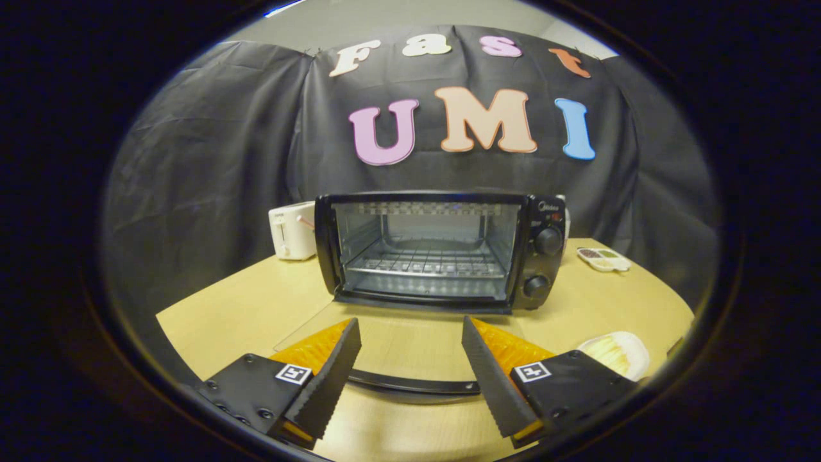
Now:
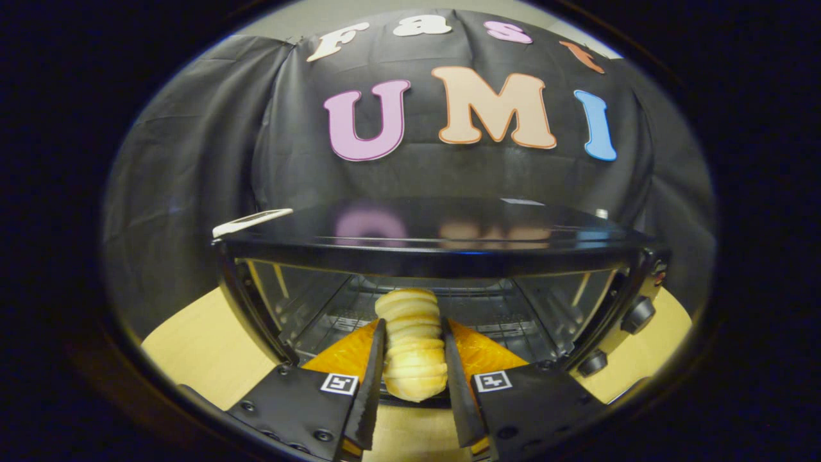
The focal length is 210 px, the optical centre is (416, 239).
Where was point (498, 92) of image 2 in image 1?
[487, 107]
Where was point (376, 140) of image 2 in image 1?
[393, 149]
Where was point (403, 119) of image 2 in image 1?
[414, 132]
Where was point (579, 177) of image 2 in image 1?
[558, 174]
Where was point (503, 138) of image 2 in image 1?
[491, 146]
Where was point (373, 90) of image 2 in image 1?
[389, 107]
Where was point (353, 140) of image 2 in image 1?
[374, 149]
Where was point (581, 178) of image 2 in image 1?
[560, 175]
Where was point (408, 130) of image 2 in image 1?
[418, 141]
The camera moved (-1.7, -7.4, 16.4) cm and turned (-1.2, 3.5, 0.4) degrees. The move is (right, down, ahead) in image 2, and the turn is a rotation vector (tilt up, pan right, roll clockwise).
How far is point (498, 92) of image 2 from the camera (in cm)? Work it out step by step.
In image 1: (487, 107)
Lens distortion: too large to triangulate
Depth ≈ 42.7 cm
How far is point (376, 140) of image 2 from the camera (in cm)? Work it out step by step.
In image 1: (393, 149)
Lens distortion: too large to triangulate
Depth ≈ 54.7 cm
